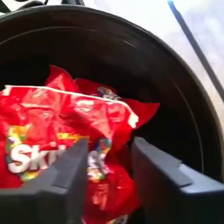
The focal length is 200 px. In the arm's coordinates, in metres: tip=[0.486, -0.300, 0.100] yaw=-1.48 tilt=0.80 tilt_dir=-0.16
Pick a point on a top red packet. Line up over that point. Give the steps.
Top red packet: pixel (104, 134)
Where the gripper would land: (111, 148)
Offset right in the picture ≈ -0.004 m
Offset up in the picture ≈ 0.007 m
Picture right, in the arm's axes = (cos(yaw), sin(yaw)) = (cos(-1.48), sin(-1.48)) = (0.091, -0.996)
Picture up, in the arm's axes = (-sin(yaw), cos(yaw)) = (0.996, 0.091)
Move = offset right × picture right + offset up × picture up = -0.004 × (0.091, -0.996) + 0.007 × (0.996, 0.091) = (0.007, 0.005) m
New position = tip + move = (0.486, -0.300) + (0.007, 0.005) = (0.493, -0.295) m
Length of the move = √(0.007² + 0.005²) = 0.009 m
Lined up to begin with (within 0.02 m)? 0.009 < 0.02, so yes
